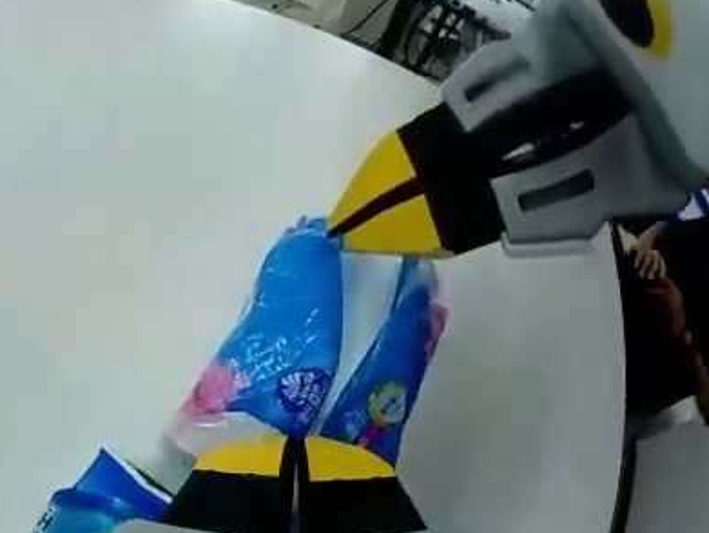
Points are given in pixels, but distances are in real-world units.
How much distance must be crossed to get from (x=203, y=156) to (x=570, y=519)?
36.0cm

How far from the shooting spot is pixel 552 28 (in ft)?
0.33

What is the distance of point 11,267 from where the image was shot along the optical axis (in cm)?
15.1

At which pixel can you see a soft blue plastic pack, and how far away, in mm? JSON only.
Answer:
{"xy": [289, 350], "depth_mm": 137}

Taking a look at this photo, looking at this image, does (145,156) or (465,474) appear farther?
(145,156)

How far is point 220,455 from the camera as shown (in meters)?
0.08

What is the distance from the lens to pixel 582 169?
3.95 inches

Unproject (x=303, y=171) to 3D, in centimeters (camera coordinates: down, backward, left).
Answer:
(-6.9, -27.1, 3.6)

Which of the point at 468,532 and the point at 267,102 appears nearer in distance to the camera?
the point at 468,532

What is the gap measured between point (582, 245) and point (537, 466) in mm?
169

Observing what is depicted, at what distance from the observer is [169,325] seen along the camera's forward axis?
0.17m

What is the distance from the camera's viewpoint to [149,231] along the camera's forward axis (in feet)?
0.65

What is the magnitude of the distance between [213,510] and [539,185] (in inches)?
4.76

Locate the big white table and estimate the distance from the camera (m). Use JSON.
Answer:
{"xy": [62, 187], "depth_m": 0.191}

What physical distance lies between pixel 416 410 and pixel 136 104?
1.002 ft

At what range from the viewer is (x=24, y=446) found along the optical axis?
0.11m

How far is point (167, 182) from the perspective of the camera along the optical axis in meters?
0.22

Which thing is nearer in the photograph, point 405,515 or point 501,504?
point 405,515

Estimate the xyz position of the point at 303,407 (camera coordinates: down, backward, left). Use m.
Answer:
(0.049, -0.126, 0.017)
